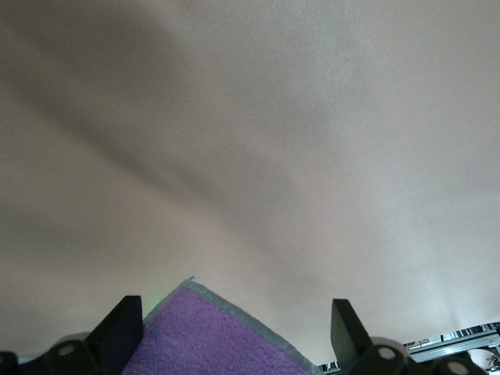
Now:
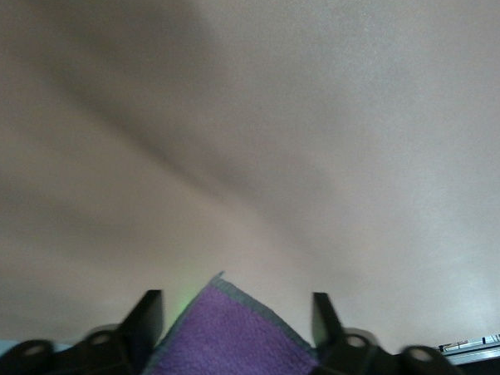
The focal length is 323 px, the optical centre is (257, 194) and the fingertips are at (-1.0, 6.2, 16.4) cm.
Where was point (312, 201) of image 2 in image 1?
[276, 208]
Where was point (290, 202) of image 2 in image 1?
[255, 209]
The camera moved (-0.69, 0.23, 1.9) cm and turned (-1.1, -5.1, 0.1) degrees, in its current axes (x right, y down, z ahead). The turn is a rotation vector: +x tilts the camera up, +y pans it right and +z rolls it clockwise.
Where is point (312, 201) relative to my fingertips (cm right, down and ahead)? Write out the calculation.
In image 1: (276, 208)
Lens distortion: small
Without the rotation = (276, 208) rotated by (1.1, 5.1, -0.1) degrees = (305, 202)
Disparity in x = 305 - 312 = -7 px, too small to triangulate
Depth ~ 39.5 cm
Right of the camera = (x - centre x) * depth / focal length = (312 - 257) * 39.5 / 323 = 6.7 cm
Down from the camera = (y - centre y) * depth / focal length = (201 - 194) * 39.5 / 323 = 0.9 cm
Offset = (right, down, depth) - fingertips = (6.7, 0.9, 39.5) - (-1.0, 6.2, 16.4) = (7.7, -5.3, 23.1) cm
Would closing now pinch that exact spot? no
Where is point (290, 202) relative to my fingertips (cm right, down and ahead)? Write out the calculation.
In image 1: (255, 209)
Lens distortion: small
Without the rotation = (255, 209) rotated by (1.1, 5.1, -0.1) degrees = (284, 203)
Disparity in x = 284 - 290 = -6 px, too small to triangulate
Depth ~ 39.2 cm
Right of the camera = (x - centre x) * depth / focal length = (290 - 257) * 39.2 / 323 = 4.0 cm
Down from the camera = (y - centre y) * depth / focal length = (202 - 194) * 39.2 / 323 = 1.0 cm
Offset = (right, down, depth) - fingertips = (4.0, 1.0, 39.2) - (-1.0, 6.2, 16.4) = (5.0, -5.2, 22.8) cm
Would closing now pinch that exact spot? no
